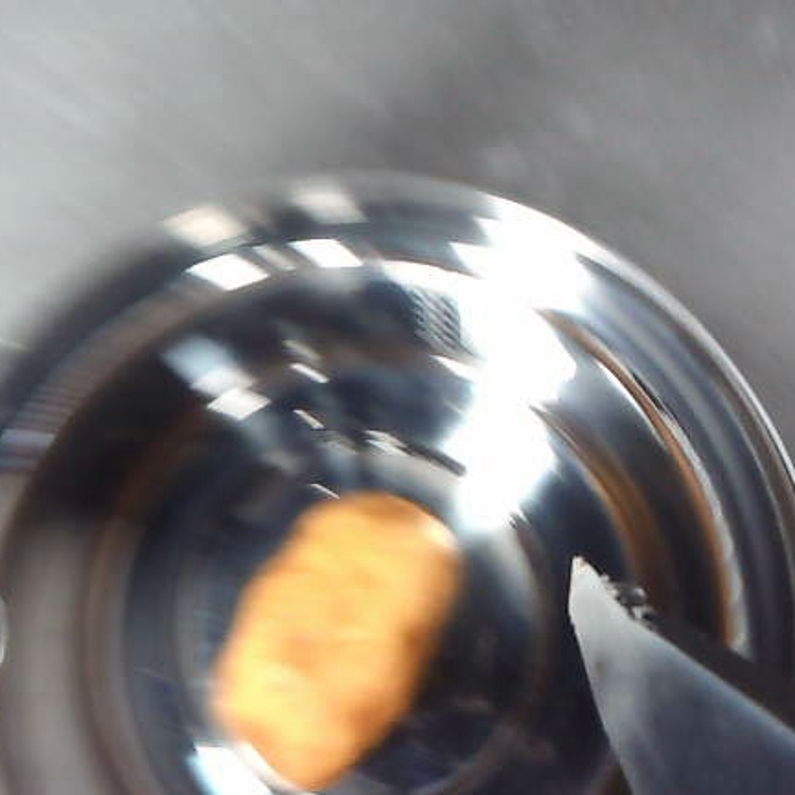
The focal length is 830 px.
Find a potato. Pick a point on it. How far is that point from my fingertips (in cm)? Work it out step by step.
Where the fingertips would meet: pixel (295, 599), depth ≈ 13.4 cm
Potato: pixel (337, 635), depth ≈ 23.7 cm
Ahead = object depth − fingertip depth = 23.7 − 13.4 = 10.3 cm
Right of the fingertips ≈ 1.2 cm
Down from the fingertips ≈ 3.0 cm
Straight-line distance = √(ahead² + right² + down²) = √(10.3² + 1.2² + 3.0²) = 10.8 cm
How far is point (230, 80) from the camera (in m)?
0.427
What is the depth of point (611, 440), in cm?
24.7
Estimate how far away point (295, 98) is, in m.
0.414
